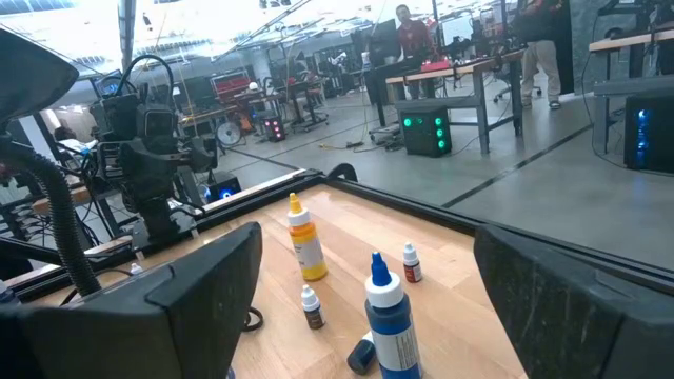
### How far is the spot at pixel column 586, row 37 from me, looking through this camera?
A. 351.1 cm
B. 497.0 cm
A. 351.1 cm

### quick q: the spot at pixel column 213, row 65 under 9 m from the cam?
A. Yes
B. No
A. Yes

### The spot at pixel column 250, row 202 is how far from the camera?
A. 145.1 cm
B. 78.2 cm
B. 78.2 cm

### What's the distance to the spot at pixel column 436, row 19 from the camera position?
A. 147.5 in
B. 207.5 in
A. 147.5 in

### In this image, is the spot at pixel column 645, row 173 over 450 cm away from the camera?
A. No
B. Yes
A. No

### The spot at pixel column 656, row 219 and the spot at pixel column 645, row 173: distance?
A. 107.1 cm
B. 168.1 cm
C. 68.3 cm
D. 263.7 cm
C. 68.3 cm

